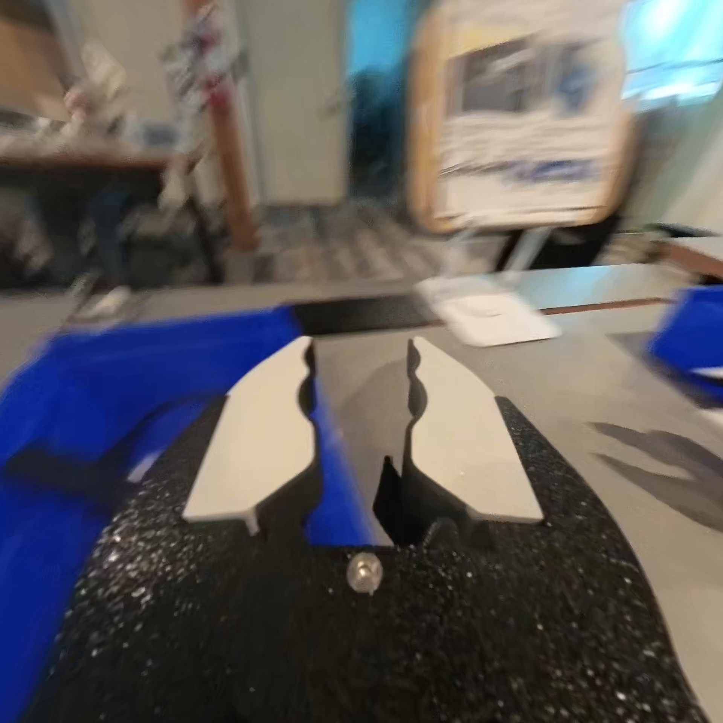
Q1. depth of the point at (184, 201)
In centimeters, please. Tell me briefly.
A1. The distance from the camera to the point at (184, 201) is 302 centimeters.

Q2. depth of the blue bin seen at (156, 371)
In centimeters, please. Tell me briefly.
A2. The distance from the camera to the blue bin seen at (156, 371) is 31 centimeters.

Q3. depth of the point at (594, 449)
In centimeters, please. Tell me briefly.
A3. The distance from the camera to the point at (594, 449) is 34 centimeters.

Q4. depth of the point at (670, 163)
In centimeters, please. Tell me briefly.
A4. The distance from the camera to the point at (670, 163) is 309 centimeters.

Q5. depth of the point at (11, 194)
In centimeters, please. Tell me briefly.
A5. The distance from the camera to the point at (11, 194) is 170 centimeters.

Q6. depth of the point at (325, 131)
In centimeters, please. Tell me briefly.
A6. The distance from the camera to the point at (325, 131) is 315 centimeters.

